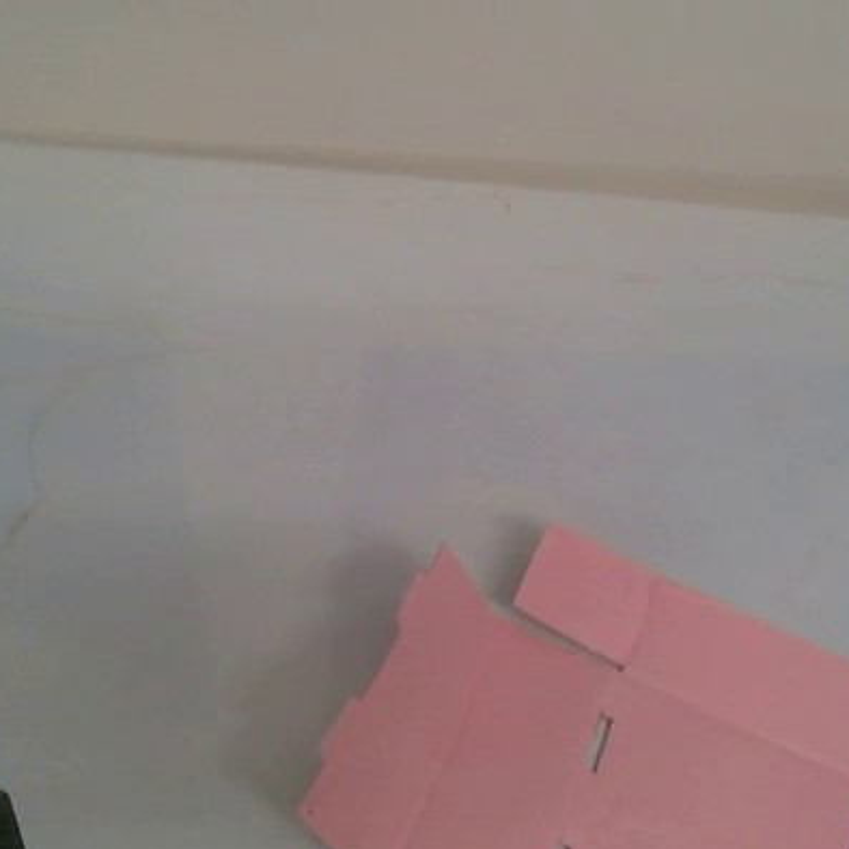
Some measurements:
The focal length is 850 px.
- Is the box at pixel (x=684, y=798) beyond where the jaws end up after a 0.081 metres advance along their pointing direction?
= Yes.
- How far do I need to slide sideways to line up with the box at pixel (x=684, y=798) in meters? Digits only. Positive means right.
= +0.079
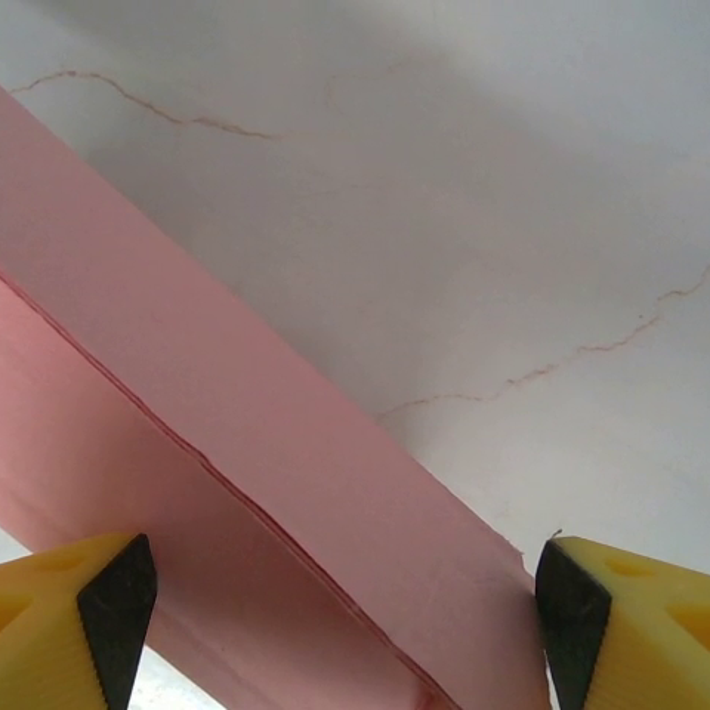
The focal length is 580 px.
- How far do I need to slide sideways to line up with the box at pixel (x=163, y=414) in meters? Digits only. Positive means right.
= -0.027
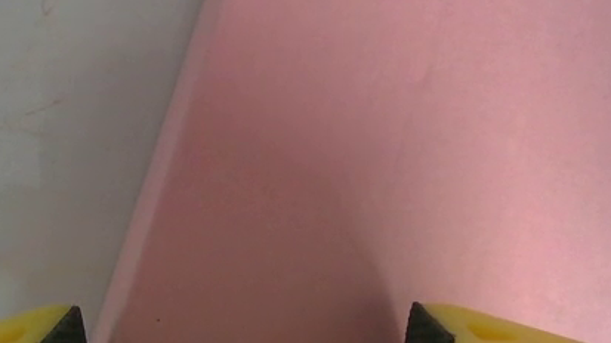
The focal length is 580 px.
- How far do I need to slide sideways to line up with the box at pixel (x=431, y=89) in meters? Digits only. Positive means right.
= +0.029
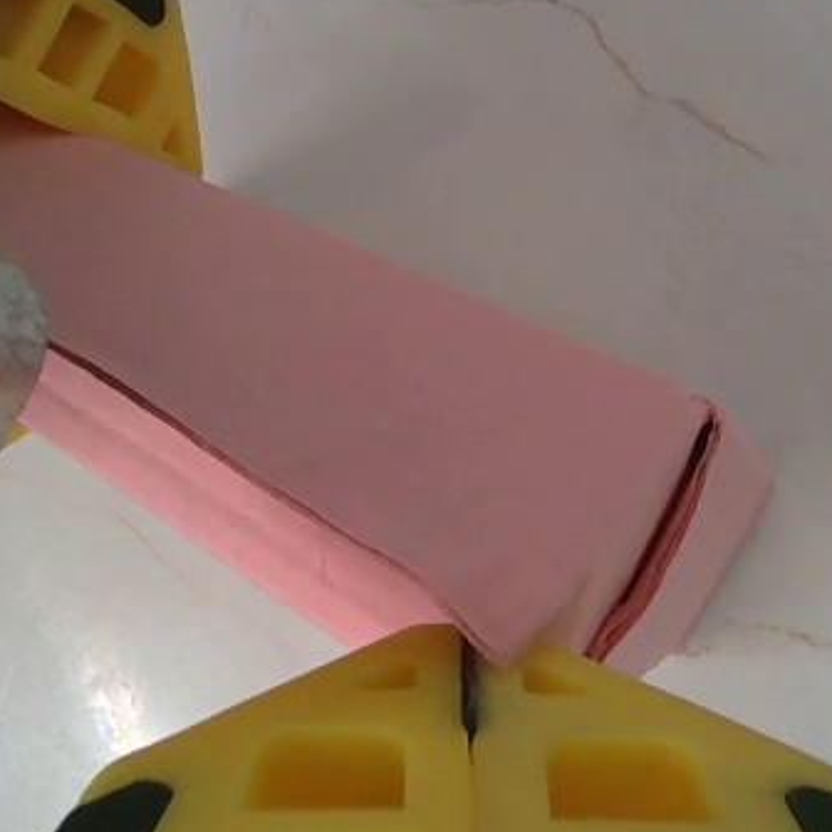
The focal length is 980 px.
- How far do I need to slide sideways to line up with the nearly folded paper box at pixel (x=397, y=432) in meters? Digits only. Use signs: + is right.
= -0.008
